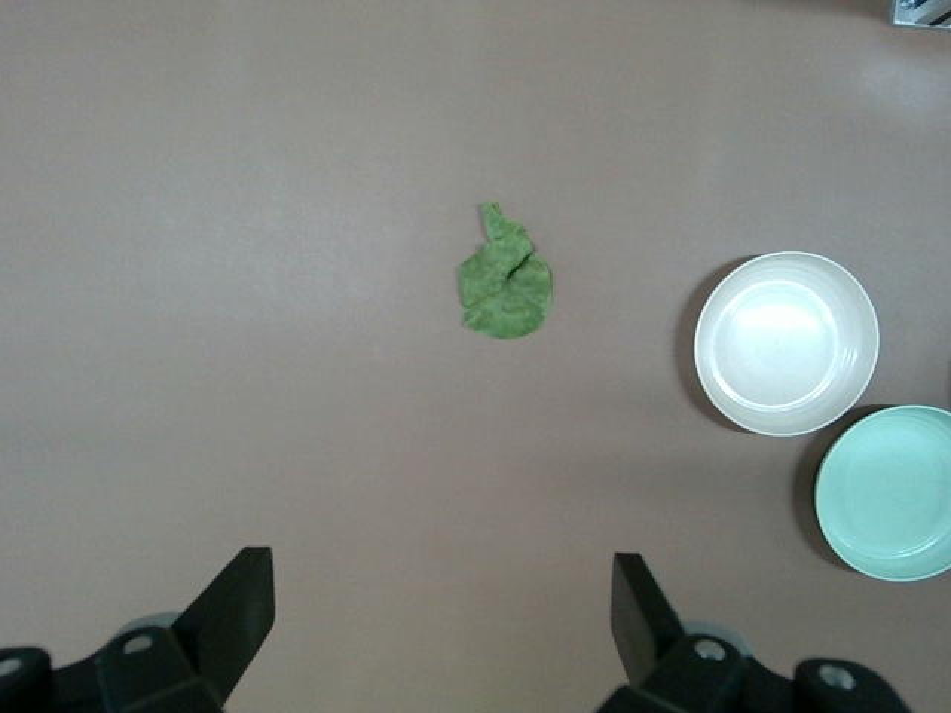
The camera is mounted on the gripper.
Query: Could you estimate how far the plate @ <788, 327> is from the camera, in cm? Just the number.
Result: 63
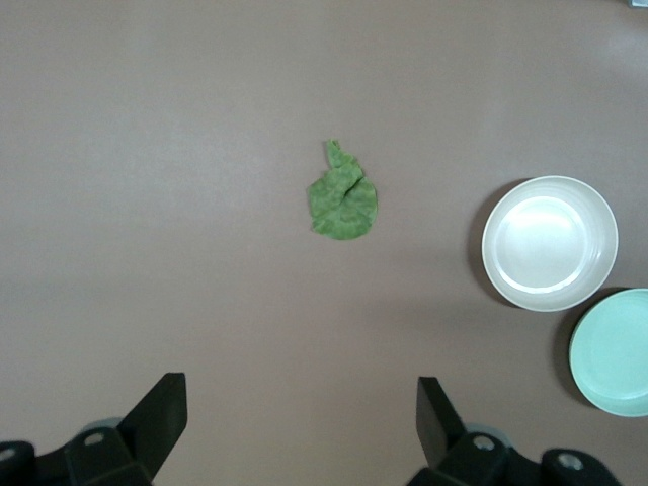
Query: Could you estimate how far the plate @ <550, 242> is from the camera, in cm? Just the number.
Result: 58
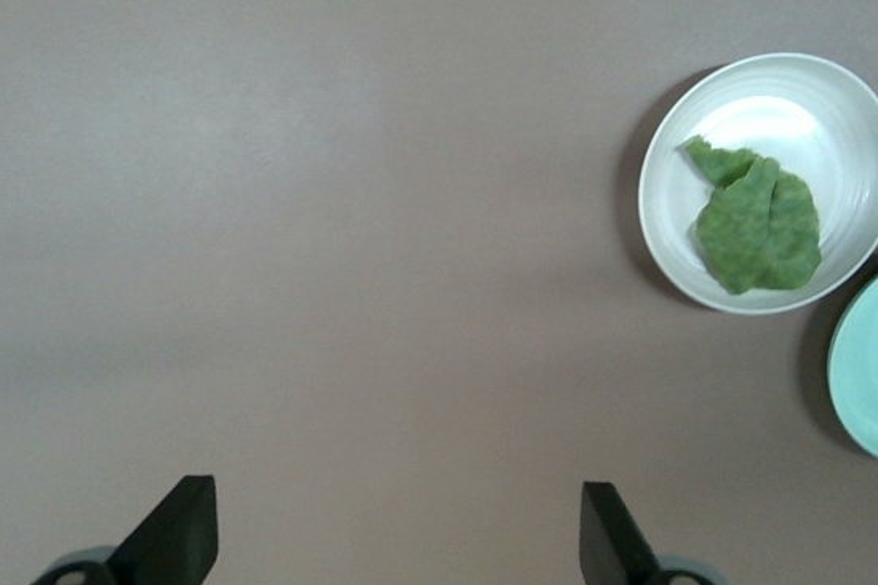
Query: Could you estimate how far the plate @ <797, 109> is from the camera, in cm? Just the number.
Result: 47
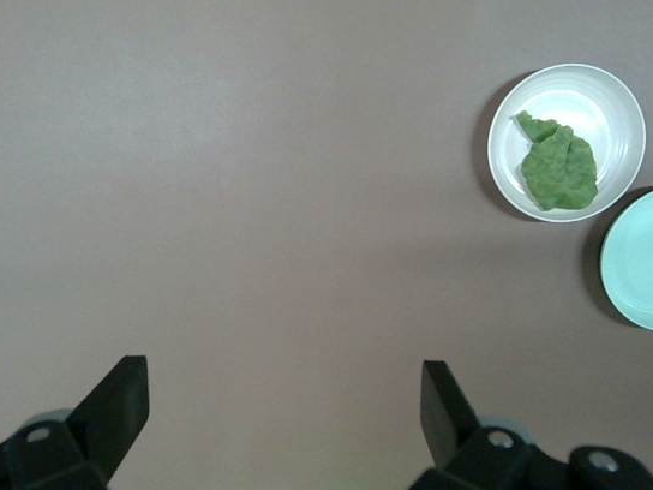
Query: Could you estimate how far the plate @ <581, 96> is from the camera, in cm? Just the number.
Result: 59
